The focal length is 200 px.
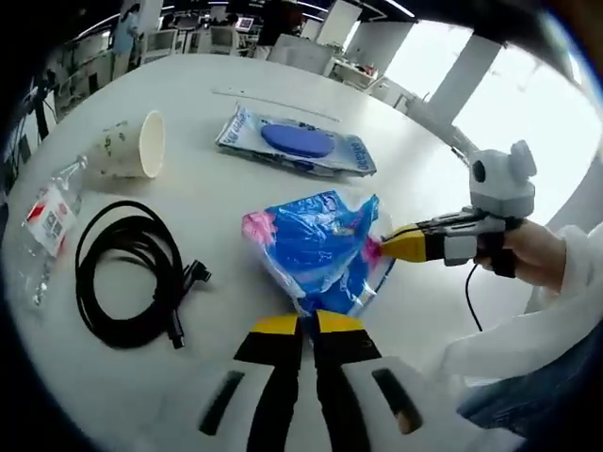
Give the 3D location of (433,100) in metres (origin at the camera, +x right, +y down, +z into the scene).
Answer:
(1.857, -1.832, 2.075)

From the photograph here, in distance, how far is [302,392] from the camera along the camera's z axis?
106 mm

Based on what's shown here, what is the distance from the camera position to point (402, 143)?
51.0 cm

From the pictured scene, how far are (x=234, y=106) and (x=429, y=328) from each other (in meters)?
0.448

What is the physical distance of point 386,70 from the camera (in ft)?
10.061

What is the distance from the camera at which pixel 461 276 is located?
0.251 metres

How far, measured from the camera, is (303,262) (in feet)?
0.422

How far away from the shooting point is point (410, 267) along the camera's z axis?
0.218 m

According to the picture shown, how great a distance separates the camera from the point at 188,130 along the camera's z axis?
223mm

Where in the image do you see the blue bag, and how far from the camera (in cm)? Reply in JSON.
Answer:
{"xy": [320, 250], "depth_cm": 13.6}

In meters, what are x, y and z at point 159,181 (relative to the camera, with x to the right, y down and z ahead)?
(-0.156, -0.045, 0.163)

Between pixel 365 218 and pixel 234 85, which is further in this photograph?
pixel 234 85

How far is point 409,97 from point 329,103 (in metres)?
3.211

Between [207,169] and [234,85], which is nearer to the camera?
[207,169]

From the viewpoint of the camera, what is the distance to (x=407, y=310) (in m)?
0.180

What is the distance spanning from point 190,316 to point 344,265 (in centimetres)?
11.7

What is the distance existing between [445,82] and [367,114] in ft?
9.106

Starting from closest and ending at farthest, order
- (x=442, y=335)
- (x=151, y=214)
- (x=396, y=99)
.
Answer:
(x=151, y=214), (x=442, y=335), (x=396, y=99)

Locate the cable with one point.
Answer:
[133,272]
